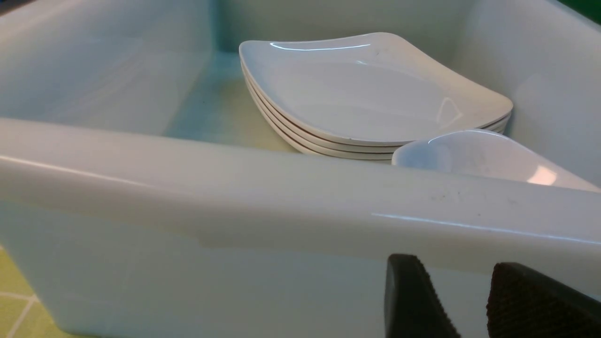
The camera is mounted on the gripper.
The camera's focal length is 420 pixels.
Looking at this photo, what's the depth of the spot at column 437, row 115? 16.1 inches.
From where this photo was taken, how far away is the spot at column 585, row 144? 11.5 inches.
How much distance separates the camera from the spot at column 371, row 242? 5.4 inches.
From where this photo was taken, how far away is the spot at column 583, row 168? 11.5 inches.
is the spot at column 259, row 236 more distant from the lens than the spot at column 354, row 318 No.
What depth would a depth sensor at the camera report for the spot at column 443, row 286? 6.0 inches.
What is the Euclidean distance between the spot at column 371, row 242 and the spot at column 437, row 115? 11.9 inches.
